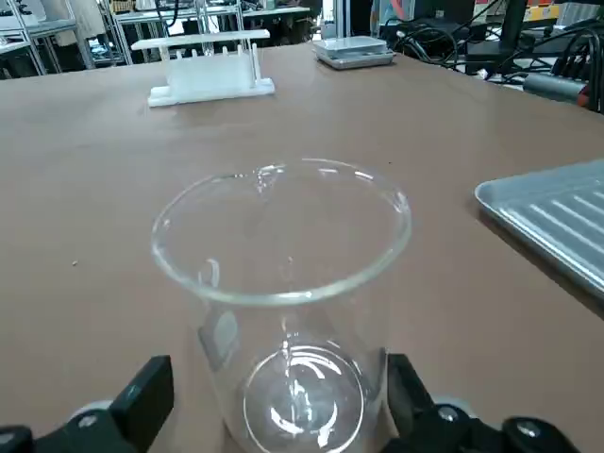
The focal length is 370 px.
**Question:** Is the ribbed metal tray at (552, 208) on the gripper's right or left side?
**Answer:** right

**Question:** Still short of the ribbed metal tray at (552, 208) after the jaws advance 28 cm straight ahead? Reply YES or NO.
**Answer:** NO

